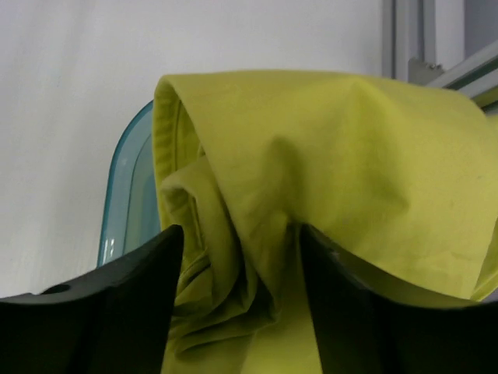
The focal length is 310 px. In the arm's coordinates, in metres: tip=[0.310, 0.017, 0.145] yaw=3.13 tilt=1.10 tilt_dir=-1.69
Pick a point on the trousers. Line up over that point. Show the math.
Trousers: pixel (327, 156)
Where the gripper would land: (241, 231)
Gap right in the image ≈ 0.038 m
Gap up in the image ≈ 0.034 m
Image right, in the arm's axes = (cos(yaw), sin(yaw)) = (cos(3.13), sin(3.13)) = (-1.000, 0.012)
Image up, in the arm's axes = (-sin(yaw), cos(yaw)) = (-0.012, -1.000)
Move = gap right × image right + gap up × image up = 0.038 × (-1.000, 0.012) + 0.034 × (-0.012, -1.000) = (-0.038, -0.034) m
Goal = tip + move = (0.310, 0.017) + (-0.038, -0.034) = (0.272, -0.017) m
Length of the move = √((-0.038)² + (-0.034)²) = 0.051 m
Lined up already (within 0.02 m)? 0.051 ≥ 0.02, so no
